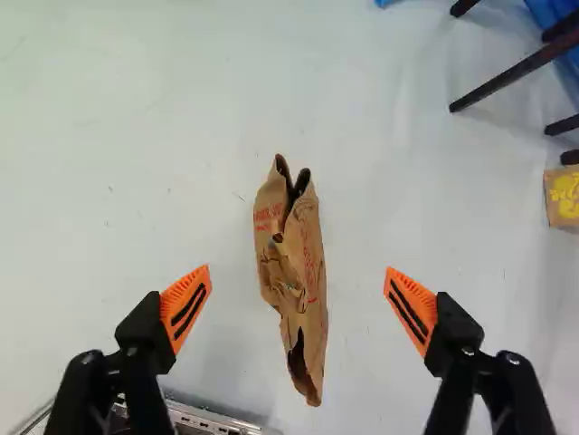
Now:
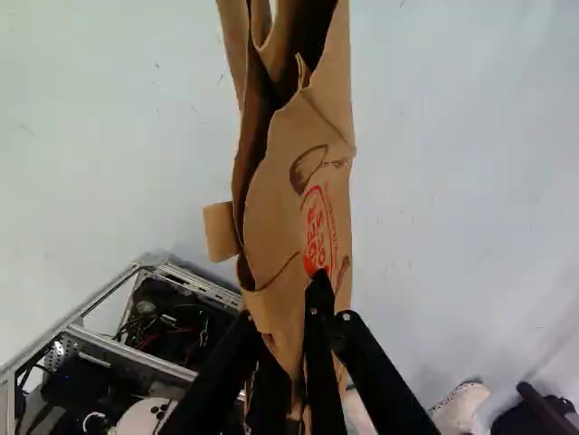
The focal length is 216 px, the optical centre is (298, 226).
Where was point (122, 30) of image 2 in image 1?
[79, 163]
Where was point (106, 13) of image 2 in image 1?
[65, 151]
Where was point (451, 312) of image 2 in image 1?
[424, 374]
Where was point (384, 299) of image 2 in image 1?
[354, 375]
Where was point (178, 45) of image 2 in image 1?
[129, 171]
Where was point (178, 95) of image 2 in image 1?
[128, 209]
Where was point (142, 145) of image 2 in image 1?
[89, 255]
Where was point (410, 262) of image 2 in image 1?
[367, 328]
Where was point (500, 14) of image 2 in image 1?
[374, 127]
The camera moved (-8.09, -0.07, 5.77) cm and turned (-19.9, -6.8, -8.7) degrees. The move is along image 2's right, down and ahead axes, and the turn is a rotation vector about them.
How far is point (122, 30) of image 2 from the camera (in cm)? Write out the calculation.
Match in image 1: (79, 163)
Lens distortion: too large to triangulate
Depth ~ 46.2 cm
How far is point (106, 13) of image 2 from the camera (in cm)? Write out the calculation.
Match in image 1: (65, 151)
Lens distortion: too large to triangulate
Depth ~ 44.8 cm
